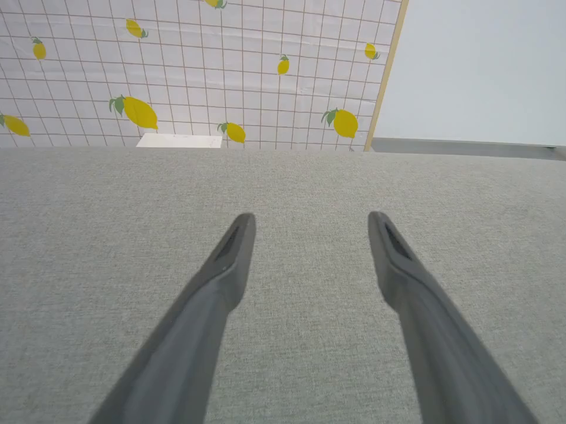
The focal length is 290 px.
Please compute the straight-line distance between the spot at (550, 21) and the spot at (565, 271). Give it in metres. 0.995 m
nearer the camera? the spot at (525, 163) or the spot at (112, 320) the spot at (112, 320)
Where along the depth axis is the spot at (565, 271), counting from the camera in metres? 0.238 m
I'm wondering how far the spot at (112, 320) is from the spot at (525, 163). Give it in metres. 0.555 m
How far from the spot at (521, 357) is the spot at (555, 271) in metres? 0.113 m
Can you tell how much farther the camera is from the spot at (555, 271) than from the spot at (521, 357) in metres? 0.060 m
